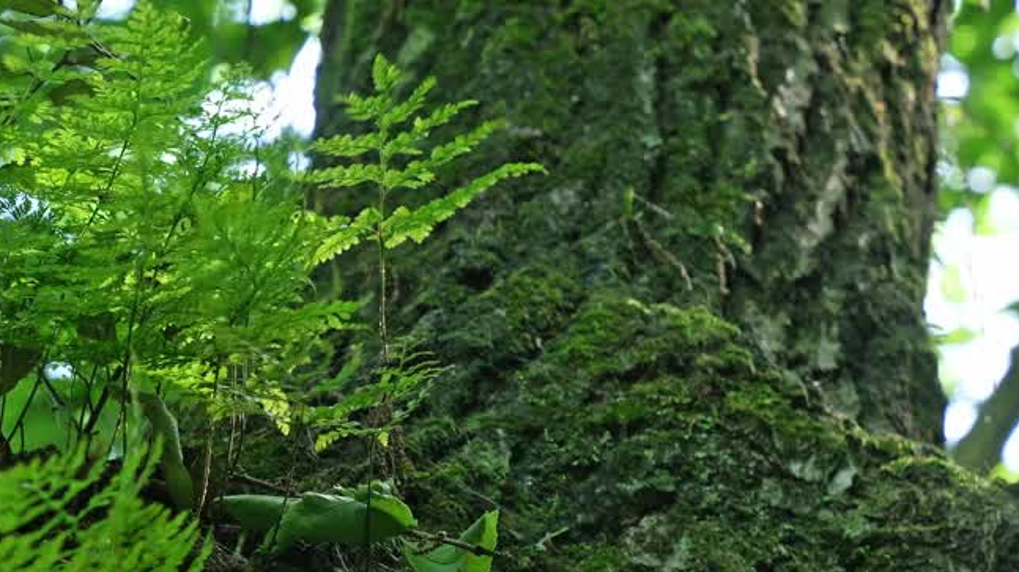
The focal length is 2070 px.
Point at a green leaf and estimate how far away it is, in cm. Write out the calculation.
Location: (323, 516)
Opposite edges: (232, 517), (411, 516)
Size in the image = √((411 − 232)² + (517 − 516)²) = 179 px
Actual size ≈ 11.3 cm
Distance = focal length × actual size ÷ size in the image = 2070 × 11.3 ÷ 179 = 130.7 cm
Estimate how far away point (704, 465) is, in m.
1.495
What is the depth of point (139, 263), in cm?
121.5
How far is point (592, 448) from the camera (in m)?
1.512
